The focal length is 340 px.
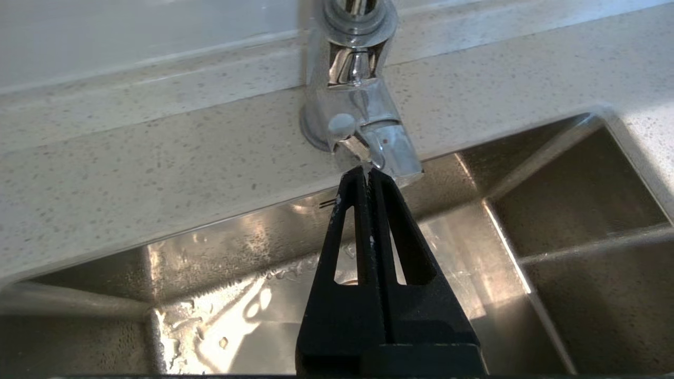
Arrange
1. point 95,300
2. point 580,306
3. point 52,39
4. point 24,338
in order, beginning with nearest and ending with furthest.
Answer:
point 52,39, point 24,338, point 95,300, point 580,306

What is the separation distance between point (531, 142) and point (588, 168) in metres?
0.06

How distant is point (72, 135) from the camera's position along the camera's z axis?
9.52 inches

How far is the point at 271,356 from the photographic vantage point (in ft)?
1.36

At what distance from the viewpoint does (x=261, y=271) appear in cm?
43.0

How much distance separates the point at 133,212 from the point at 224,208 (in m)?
0.06

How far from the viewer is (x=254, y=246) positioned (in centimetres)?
32.8

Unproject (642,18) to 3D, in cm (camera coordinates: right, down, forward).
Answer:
(32.3, -18.7, 36.4)

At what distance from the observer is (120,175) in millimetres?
242

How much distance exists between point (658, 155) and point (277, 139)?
337mm

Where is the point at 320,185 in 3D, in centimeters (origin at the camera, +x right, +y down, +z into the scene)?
(-1.3, -0.7, 25.8)

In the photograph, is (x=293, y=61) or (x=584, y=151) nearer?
(x=293, y=61)

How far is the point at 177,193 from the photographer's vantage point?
9.59 inches

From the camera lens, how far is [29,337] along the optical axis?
9.70 inches

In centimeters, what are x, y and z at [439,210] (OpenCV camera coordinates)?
(14.2, 2.3, 48.1)

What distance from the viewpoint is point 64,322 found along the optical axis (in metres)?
0.28

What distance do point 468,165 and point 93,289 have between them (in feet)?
1.16

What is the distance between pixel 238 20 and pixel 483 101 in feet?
0.70

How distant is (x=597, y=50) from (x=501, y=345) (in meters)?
0.36

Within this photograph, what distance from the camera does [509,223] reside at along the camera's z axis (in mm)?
476

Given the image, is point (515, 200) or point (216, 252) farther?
point (515, 200)

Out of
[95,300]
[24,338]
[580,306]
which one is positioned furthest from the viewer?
[580,306]

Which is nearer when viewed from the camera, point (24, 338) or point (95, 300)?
point (24, 338)
